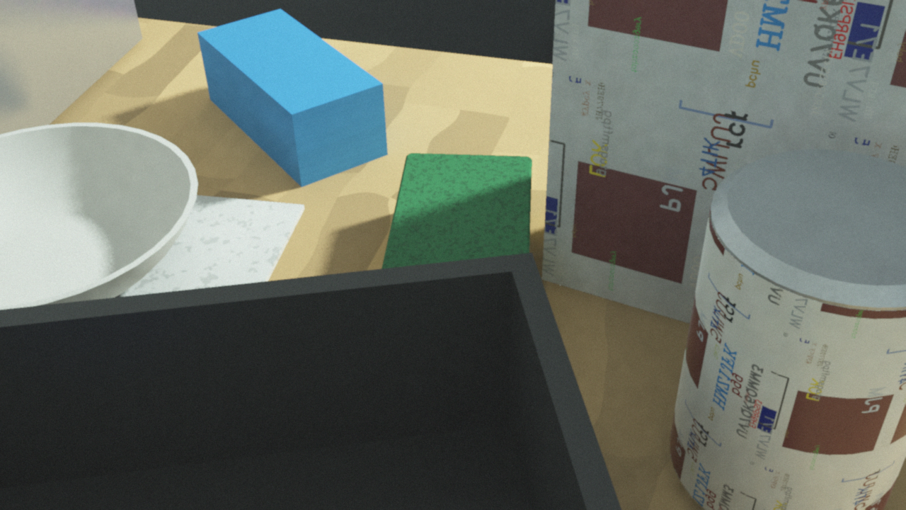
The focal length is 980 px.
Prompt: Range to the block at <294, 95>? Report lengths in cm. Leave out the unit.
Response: 47.8

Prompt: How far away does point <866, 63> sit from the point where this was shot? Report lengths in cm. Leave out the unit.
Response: 31.2

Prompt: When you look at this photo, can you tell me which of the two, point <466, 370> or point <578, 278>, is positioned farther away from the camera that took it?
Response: point <578, 278>

